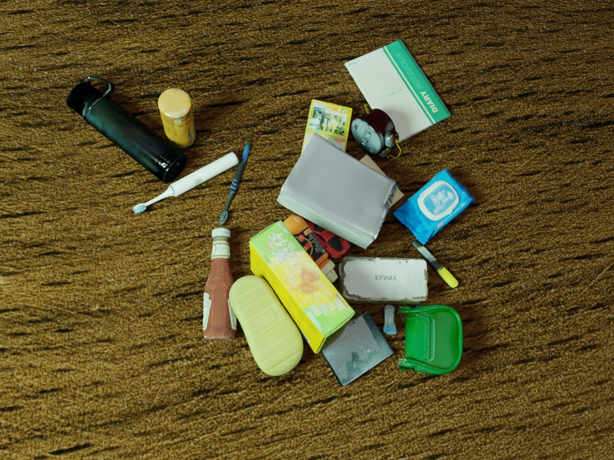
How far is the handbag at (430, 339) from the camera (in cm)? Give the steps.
Endpoints: (432, 304), (432, 374)
True size ≈ 13.1 cm
Apparent size = 374 - 304 = 70 px
Focal length ≈ 590 px
Depth = focal length * true size / apparent size = 590 * 13.1 / 70 = 110.4 cm
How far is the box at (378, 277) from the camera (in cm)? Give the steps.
Endpoints: (339, 279), (427, 281)
True size ≈ 16.9 cm
Apparent size = sqrt((427 - 339)^2 + (281 - 279)^2) = 88 px
Depth = focal length * true size / apparent size = 590 * 16.9 / 88 = 113.3 cm
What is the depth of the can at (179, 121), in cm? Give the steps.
Endpoints: (171, 88), (182, 148)
True size ≈ 11.4 cm
Apparent size = sqrt((182 - 171)^2 + (148 - 88)^2) = 61 px
Depth = focal length * true size / apparent size = 590 * 11.4 / 61 = 110.3 cm
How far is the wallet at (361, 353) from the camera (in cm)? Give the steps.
Endpoints: (329, 365), (380, 331)
True size ≈ 11.5 cm
Apparent size = sqrt((380 - 329)^2 + (365 - 331)^2) = 61 px
Depth = focal length * true size / apparent size = 590 * 11.5 / 61 = 111.2 cm
